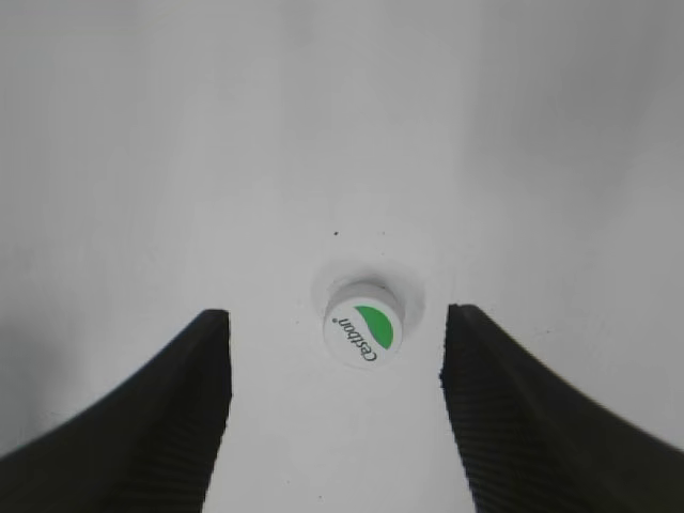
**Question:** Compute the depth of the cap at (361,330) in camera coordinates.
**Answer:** 8.0 in

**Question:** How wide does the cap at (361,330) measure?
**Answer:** 1.2 in

